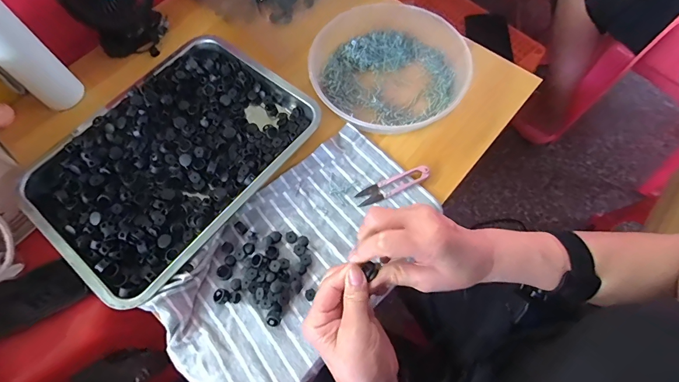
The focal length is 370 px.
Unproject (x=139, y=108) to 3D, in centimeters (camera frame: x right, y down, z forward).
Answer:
(-27.3, -11.2, 50.7)

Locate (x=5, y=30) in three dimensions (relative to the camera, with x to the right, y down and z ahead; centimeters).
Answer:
(-41.0, -19.7, 45.7)

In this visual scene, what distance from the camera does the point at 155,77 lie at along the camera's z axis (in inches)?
20.84

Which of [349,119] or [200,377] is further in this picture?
[349,119]

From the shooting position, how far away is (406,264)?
0.338 m

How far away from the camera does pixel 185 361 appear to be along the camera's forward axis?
1.371ft

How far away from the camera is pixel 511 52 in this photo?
0.909 m

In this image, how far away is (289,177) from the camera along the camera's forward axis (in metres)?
0.500

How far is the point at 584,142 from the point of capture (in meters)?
1.112

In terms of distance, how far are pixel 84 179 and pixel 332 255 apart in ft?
1.101

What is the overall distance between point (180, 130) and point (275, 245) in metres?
0.212

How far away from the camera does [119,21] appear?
57.5 cm

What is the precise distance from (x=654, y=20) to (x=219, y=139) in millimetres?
889

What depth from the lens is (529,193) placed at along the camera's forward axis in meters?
1.062

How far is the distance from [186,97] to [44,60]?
19.0cm

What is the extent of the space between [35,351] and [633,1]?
47.91 inches

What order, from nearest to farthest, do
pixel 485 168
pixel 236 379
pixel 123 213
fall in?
pixel 236 379 → pixel 123 213 → pixel 485 168

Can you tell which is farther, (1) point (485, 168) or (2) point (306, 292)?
(1) point (485, 168)

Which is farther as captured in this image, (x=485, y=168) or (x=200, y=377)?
(x=485, y=168)

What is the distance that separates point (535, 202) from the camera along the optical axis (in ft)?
3.446

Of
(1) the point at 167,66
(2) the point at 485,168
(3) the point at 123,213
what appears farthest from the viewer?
(2) the point at 485,168

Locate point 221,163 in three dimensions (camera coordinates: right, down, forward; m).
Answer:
(-0.159, -0.037, 0.503)

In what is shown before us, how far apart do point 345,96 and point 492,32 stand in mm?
570
